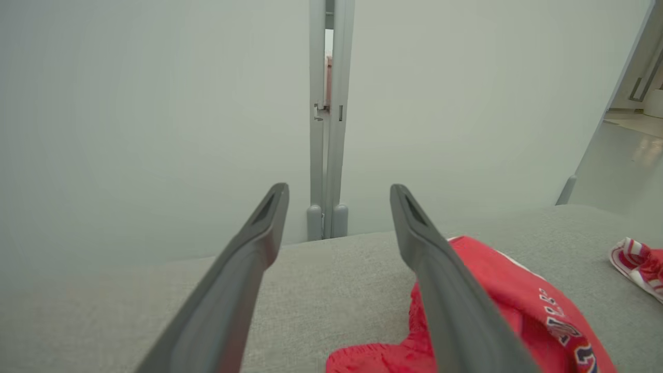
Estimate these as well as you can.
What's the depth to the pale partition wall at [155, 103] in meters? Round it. Around 0.47 meters.
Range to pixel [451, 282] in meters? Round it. Looks like 0.06 meters.
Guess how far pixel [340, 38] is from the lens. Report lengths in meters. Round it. 0.50 meters from the camera.
